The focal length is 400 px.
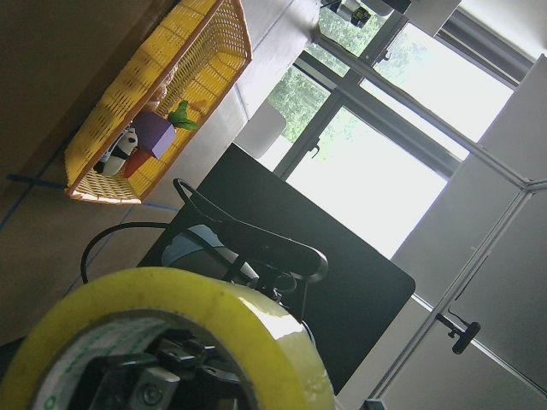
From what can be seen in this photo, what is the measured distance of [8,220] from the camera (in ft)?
1.97

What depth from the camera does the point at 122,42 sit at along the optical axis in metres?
0.56

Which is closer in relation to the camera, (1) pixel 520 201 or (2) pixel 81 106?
(2) pixel 81 106

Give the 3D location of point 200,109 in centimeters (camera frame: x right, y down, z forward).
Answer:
(-15.4, -20.5, 83.4)

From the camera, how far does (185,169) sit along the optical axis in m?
1.17

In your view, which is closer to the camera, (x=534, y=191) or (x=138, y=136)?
(x=138, y=136)

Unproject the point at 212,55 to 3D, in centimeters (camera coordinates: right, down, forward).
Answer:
(-12.6, -31.1, 81.2)

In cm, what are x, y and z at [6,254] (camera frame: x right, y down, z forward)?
(-44.1, 7.7, 65.2)

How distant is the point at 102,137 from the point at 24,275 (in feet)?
1.20

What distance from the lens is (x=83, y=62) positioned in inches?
20.52

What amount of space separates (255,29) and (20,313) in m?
0.82

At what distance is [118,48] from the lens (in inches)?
22.14

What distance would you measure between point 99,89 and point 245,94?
64.7cm

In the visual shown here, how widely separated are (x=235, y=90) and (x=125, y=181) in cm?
43.6

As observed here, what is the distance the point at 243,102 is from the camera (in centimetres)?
121.4

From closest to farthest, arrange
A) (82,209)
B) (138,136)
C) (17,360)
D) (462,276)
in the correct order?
(17,360) → (138,136) → (82,209) → (462,276)

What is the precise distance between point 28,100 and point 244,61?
467mm

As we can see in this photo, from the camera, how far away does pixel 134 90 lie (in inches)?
22.86

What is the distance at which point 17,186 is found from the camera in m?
0.57

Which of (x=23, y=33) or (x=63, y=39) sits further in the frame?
(x=63, y=39)

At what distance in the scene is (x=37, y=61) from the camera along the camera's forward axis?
0.45 meters

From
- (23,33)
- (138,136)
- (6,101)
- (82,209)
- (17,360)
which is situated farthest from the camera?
(82,209)

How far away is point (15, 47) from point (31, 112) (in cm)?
9.9
